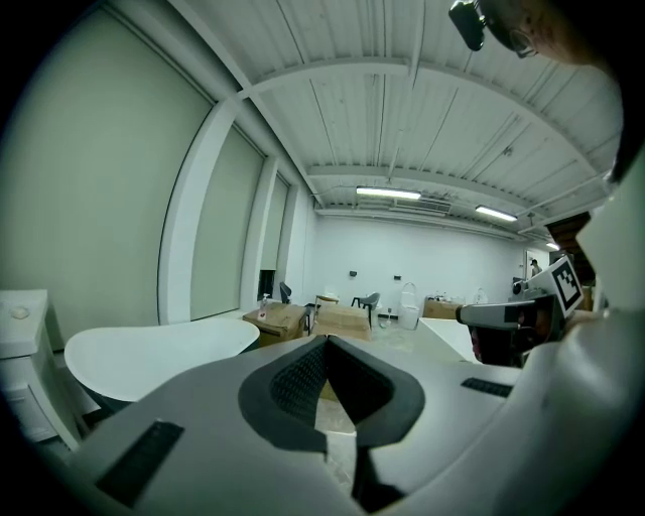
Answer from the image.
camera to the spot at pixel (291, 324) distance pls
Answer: 146.8 centimetres
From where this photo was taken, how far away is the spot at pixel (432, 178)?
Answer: 221.1 centimetres
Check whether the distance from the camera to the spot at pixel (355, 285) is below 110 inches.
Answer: no
